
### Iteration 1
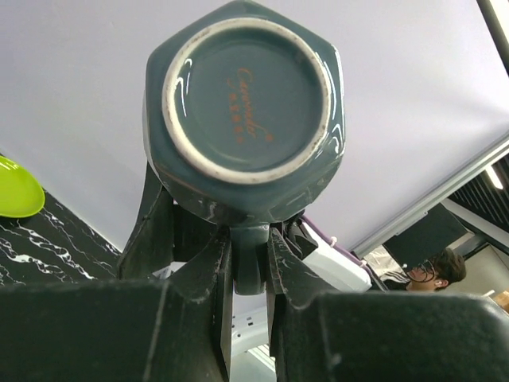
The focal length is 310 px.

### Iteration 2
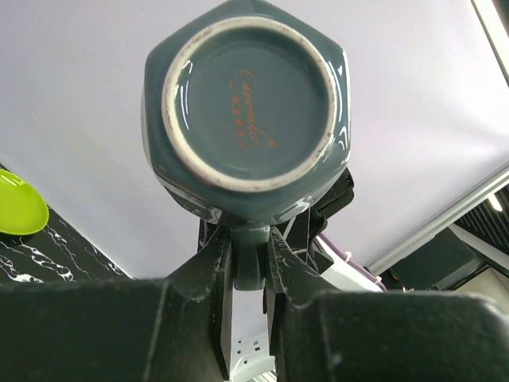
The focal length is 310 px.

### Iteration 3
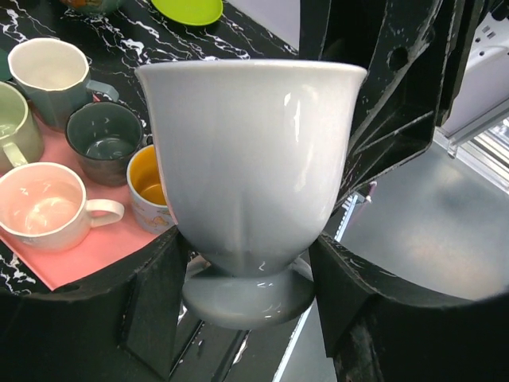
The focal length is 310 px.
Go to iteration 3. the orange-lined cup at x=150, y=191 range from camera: 453 mm
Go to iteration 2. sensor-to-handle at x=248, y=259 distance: 125 mm
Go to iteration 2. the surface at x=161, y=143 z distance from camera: 90 mm
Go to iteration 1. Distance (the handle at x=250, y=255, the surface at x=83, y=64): 687 mm
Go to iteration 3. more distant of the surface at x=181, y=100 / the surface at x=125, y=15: the surface at x=125, y=15
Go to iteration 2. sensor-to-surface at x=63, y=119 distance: 648 mm
